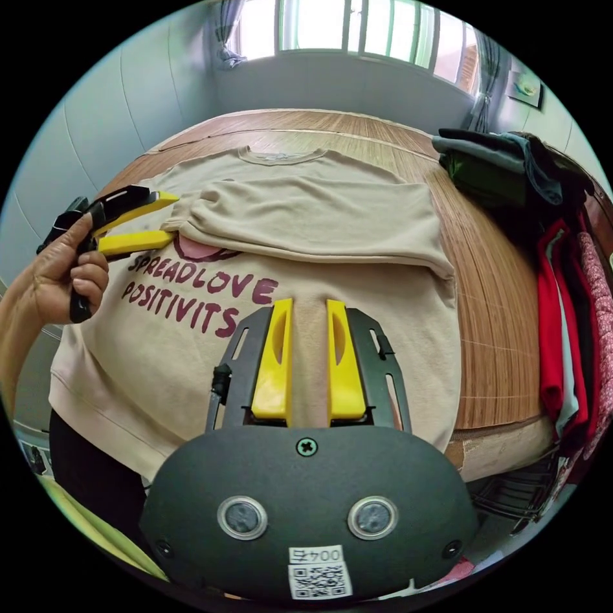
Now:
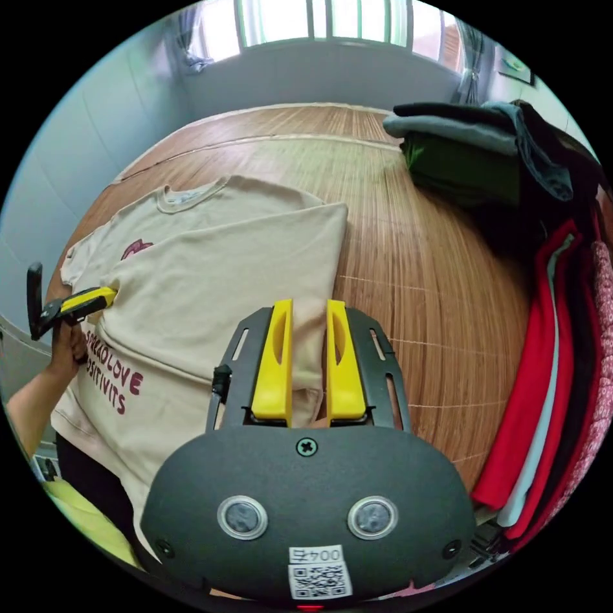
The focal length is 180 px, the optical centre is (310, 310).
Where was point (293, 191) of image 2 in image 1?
[387, 171]
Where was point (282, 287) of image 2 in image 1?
[408, 226]
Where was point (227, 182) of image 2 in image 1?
[325, 154]
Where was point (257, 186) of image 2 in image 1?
[352, 162]
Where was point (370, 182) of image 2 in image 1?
[429, 180]
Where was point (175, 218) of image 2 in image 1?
[275, 169]
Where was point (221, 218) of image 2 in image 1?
[332, 176]
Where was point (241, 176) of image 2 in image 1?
[337, 152]
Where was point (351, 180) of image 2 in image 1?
[416, 176]
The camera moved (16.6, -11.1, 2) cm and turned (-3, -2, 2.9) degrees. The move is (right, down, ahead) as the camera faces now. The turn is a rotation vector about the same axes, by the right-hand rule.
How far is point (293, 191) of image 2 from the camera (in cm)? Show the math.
Same point in image 1: (387, 171)
Lens distortion: too large to triangulate
Depth by eye ≈ 22.6 cm
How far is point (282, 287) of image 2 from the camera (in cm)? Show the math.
Same point in image 1: (408, 226)
Lens distortion: too large to triangulate
Depth by eye ≈ 18.2 cm
